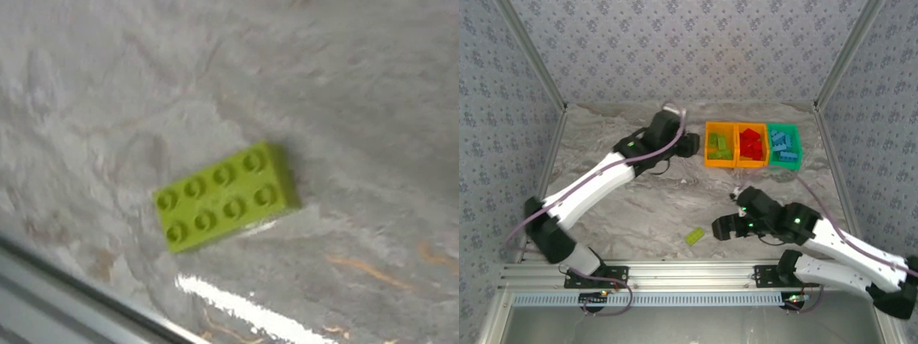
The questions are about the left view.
object width the lime green brick near (x=226, y=196):
0.032 m
physical length of the lime green brick near (x=226, y=196):
0.067 m
viewer distance to the lime green brick near (x=226, y=196):
0.249 m
